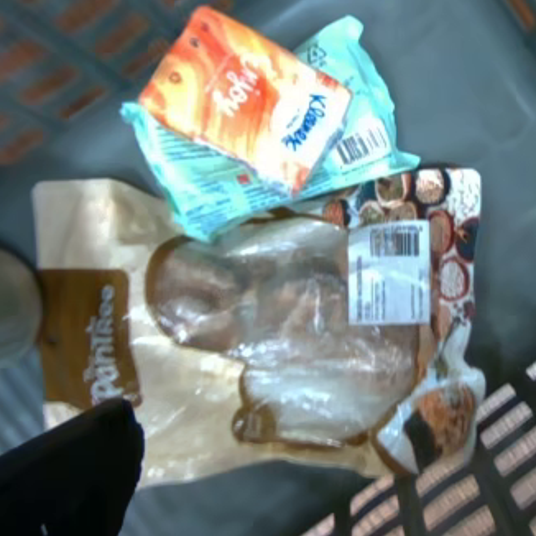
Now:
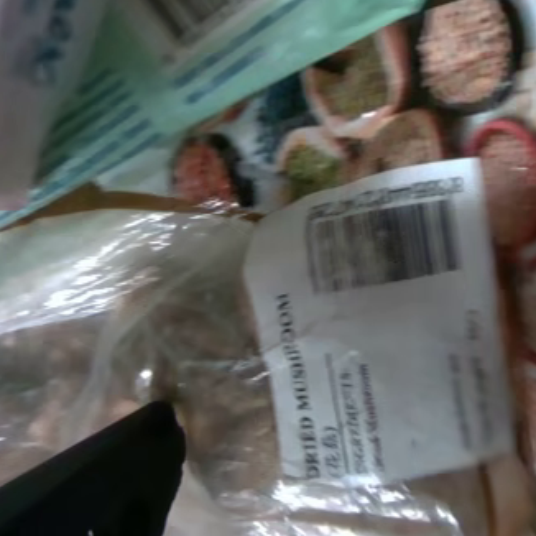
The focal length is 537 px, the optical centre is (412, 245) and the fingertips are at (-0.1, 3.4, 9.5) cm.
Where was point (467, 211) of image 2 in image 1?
[423, 237]
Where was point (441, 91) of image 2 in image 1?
[420, 197]
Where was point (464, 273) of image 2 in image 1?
[418, 256]
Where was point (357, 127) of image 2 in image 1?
[389, 204]
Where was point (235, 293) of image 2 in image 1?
[337, 253]
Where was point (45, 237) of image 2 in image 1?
[270, 224]
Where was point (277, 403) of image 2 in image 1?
[350, 293]
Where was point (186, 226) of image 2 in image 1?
[325, 227]
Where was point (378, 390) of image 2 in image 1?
[387, 291]
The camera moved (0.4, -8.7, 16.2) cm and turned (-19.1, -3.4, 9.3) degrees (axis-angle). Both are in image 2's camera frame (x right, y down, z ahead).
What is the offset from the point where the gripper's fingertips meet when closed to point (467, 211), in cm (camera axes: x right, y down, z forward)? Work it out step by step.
Match in image 1: (423, 237)
Lens distortion: small
With the camera's turn undone = (423, 237) rotated by (19.1, 3.4, -9.3) degrees = (440, 46)
Shift in y = 46 - 211 = -165 px
Pixels from centre = 46 - 245 = -199 px
Depth = (focal length × move down - pixels from centre × move ahead) / shift = (537 × (-8.7) - (-199) × 16.2) / (-165) = (-4671.9 - (-3223.8)) / (-165) = -1448.1 / (-165) = 8.8 cm
Right of the camera = (x - centre x) × depth / focal length = (467 - 412) × 8.8 / 537 = 0.9 cm
Down from the camera = (y - centre y) × depth / focal length = (211 - 245) × 8.8 / 537 = -0.6 cm
From the fingertips = (right, down, depth) - fingertips = (0.9, -0.6, 8.8) - (-0.1, 3.4, 9.5) = (1.0, -4.0, -0.7) cm
If I closed now, would that point be between the fingertips? no
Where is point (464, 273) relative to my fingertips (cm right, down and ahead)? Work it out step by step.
Match in image 1: (418, 256)
Lens distortion: small
With the camera's turn undone = (418, 256) rotated by (19.1, 3.4, -9.3) degrees = (438, 68)
Shift in y = 68 - 273 = -205 px
Pixels from centre = 68 - 245 = -177 px
Depth = (focal length × move down - pixels from centre × move ahead) / shift = (537 × (-8.7) - (-177) × 16.2) / (-205) = (-4671.9 - (-2867.4)) / (-205) = -1804.5 / (-205) = 8.8 cm
Right of the camera = (x - centre x) × depth / focal length = (464 - 412) × 8.8 / 537 = 0.9 cm
Down from the camera = (y - centre y) × depth / focal length = (273 - 245) × 8.8 / 537 = 0.5 cm
From the fingertips = (right, down, depth) - fingertips = (0.9, 0.5, 8.8) - (-0.1, 3.4, 9.5) = (1.0, -2.9, -0.7) cm
If I closed now, would that point be between the fingertips? no
